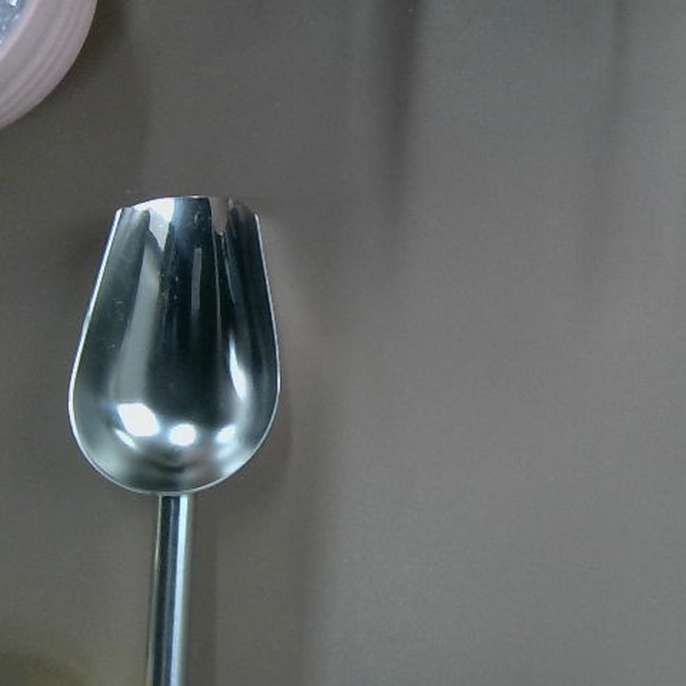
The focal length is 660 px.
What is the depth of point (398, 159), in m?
0.347
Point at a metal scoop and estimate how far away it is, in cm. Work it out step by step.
Position in the image: (176, 358)
Edge pixels: (69, 408), (249, 459)
Size in pixels = √((249 − 69)² + (459 − 408)²) = 187 px
Real size ≈ 8.7 cm
Depth = focal length × real size ÷ size in pixels = 660 × 8.7 ÷ 187 = 30.7 cm
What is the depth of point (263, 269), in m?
0.332
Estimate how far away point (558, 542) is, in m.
0.358
